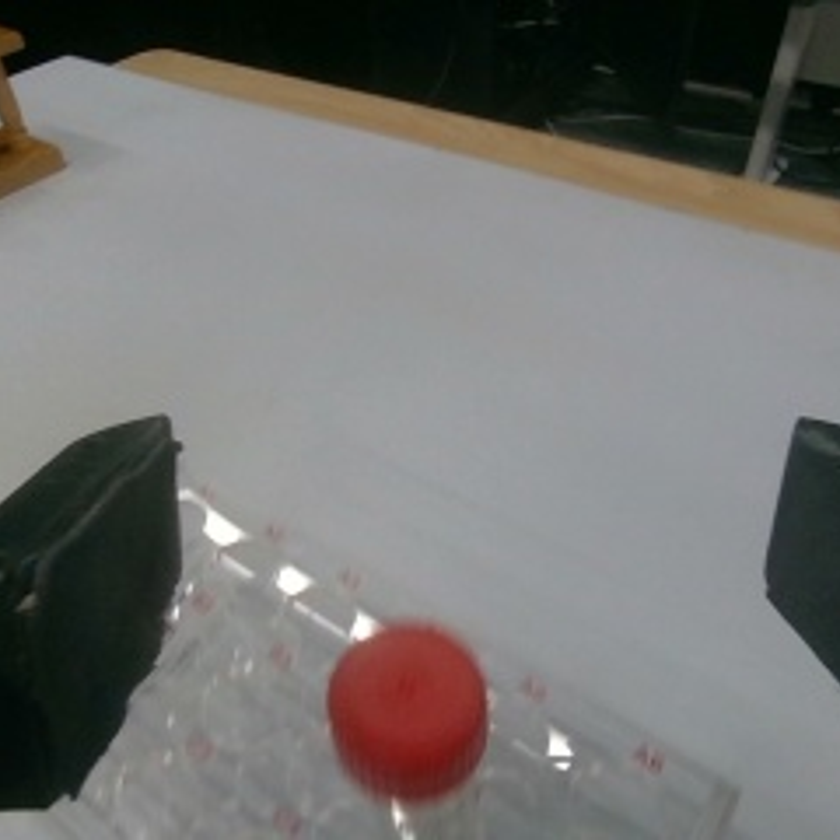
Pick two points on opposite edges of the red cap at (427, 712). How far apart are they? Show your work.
Physical span ≈ 1.9 cm
Edges: (330, 712), (484, 712)
Apparent span = 484 - 330 = 154 px
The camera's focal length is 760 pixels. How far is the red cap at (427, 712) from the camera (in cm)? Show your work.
Depth = focal length * physical span / apparent span = 760 * 1.9 / 154 = 9.4 cm
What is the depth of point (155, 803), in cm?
15.1
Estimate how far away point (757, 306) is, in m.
0.362
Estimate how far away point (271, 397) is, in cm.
33.2
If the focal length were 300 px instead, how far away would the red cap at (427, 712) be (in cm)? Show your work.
Depth = focal length * physical span / apparent span = 300 * 1.9 / 154 = 3.7 cm
